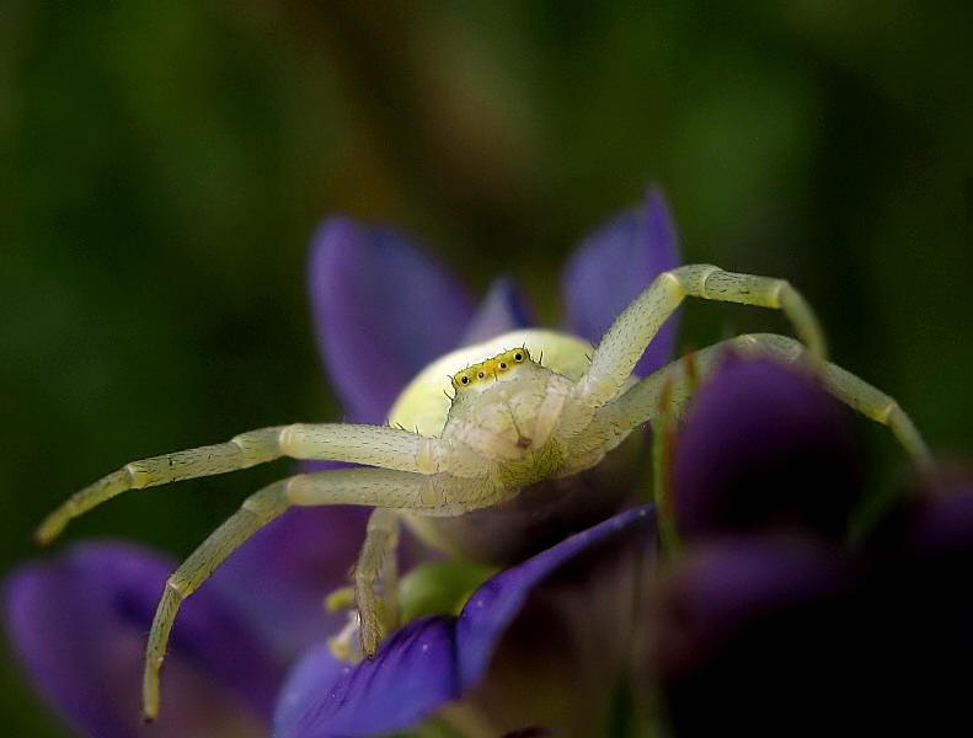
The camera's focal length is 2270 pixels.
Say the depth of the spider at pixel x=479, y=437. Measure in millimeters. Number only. 54
